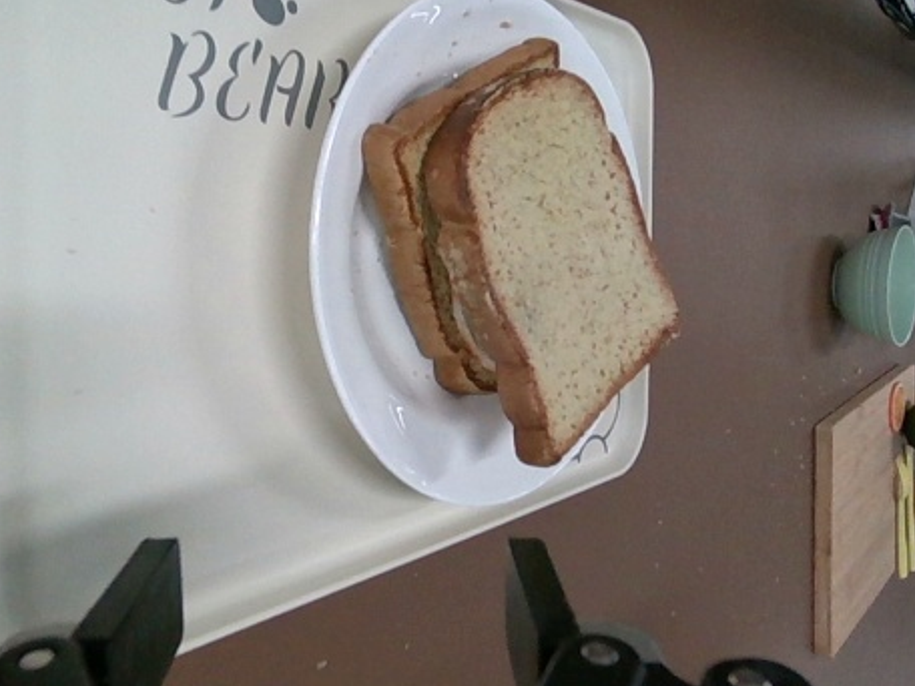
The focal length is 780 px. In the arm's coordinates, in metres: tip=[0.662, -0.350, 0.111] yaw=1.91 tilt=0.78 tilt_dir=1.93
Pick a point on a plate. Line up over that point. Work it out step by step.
Plate: pixel (356, 309)
Where the gripper would land: (99, 455)
Gap right in the image ≈ 0.109 m
Gap up in the image ≈ 0.037 m
Image right, in the arm's axes = (cos(yaw), sin(yaw)) = (cos(1.91), sin(1.91)) = (-0.333, 0.943)
Image up, in the arm's axes = (-sin(yaw), cos(yaw)) = (-0.943, -0.333)
Move = gap right · image right + gap up · image up = 0.109 · (-0.333, 0.943) + 0.037 · (-0.943, -0.333) = (-0.071, 0.090) m
Target = tip + move = (0.662, -0.350) + (-0.071, 0.090) = (0.591, -0.260) m
Length of the move = √((-0.071)² + 0.090²) = 0.115 m
Lined up already (within 0.02 m)? 0.115 ≥ 0.02, so no
